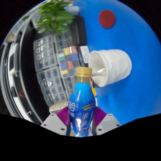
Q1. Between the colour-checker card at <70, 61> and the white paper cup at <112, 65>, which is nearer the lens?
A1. Pretty sure it's the white paper cup.

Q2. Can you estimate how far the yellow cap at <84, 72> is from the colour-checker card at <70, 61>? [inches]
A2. 12.8 inches or so.

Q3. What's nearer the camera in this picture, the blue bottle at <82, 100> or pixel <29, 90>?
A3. It's the blue bottle at <82, 100>.

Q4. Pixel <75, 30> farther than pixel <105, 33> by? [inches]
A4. by 4.2 inches

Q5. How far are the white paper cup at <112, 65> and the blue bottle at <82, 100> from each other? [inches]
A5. ~3.2 inches

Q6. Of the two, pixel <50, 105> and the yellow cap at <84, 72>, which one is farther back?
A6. Looks like pixel <50, 105>.

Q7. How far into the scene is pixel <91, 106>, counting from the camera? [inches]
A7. Roughly 3.6 inches from the viewpoint.

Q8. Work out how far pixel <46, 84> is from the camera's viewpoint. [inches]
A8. Its depth is about 16.4 inches.

